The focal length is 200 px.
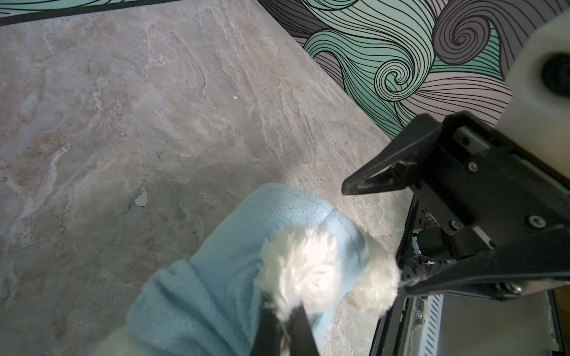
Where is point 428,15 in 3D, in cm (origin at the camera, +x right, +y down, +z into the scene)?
(34.5, -36.7, 46.7)

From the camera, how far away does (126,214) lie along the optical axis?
25.6cm

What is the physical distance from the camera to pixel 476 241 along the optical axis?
0.481 ft

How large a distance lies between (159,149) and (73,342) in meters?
0.223

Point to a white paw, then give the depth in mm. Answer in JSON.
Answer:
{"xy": [303, 268], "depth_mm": 89}

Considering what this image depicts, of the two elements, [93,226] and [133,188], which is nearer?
[93,226]

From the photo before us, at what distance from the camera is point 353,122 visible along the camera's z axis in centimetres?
54.4

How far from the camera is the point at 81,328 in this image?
20.3 centimetres

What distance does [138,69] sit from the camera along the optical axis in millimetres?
344

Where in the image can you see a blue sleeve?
(216,277)

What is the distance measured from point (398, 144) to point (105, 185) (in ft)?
1.096

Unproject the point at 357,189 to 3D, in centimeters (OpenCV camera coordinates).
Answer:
(6.0, 0.5, 15.8)

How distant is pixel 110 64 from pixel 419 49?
2.203ft

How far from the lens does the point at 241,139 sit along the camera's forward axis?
1.225ft

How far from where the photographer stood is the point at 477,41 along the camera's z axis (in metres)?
0.448

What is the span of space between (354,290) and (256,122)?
33.8 centimetres

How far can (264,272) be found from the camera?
0.082 m

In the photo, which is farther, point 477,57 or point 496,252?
point 477,57
